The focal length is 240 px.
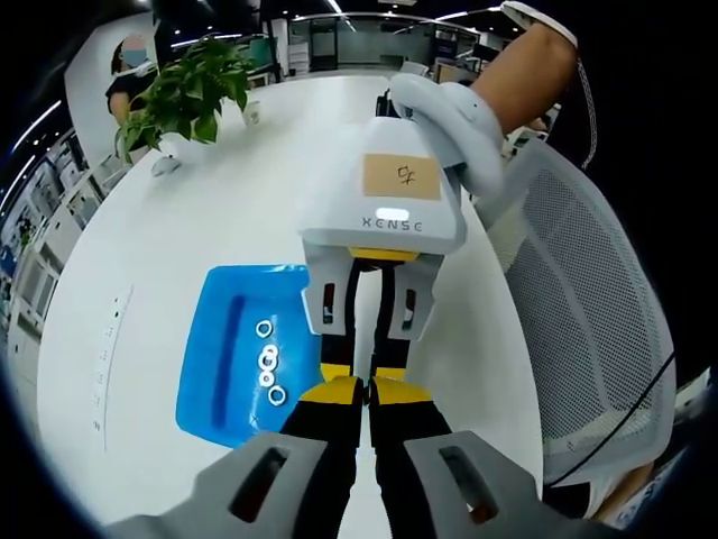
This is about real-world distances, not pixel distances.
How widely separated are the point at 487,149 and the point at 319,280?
0.374ft

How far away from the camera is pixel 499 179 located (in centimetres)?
7.0

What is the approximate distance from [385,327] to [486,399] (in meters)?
0.148

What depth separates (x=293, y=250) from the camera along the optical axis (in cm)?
29.3

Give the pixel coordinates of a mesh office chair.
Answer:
(595, 326)

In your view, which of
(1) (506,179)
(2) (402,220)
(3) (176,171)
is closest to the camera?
(2) (402,220)

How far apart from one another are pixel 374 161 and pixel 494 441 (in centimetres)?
25.6

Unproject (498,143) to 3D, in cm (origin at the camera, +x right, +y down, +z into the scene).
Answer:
(4.8, -4.5, 6.5)

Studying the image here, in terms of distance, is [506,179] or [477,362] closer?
[477,362]

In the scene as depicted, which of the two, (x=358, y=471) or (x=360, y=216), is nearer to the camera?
(x=360, y=216)

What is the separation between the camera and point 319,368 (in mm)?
207

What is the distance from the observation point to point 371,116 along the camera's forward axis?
1.967ft

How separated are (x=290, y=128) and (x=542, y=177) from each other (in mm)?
608

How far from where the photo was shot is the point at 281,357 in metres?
0.212

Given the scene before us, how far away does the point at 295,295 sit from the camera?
0.241 metres

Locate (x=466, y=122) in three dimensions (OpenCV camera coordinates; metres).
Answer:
(0.033, -0.048, 0.061)

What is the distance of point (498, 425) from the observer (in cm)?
17.1

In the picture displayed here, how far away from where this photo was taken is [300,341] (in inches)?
8.76
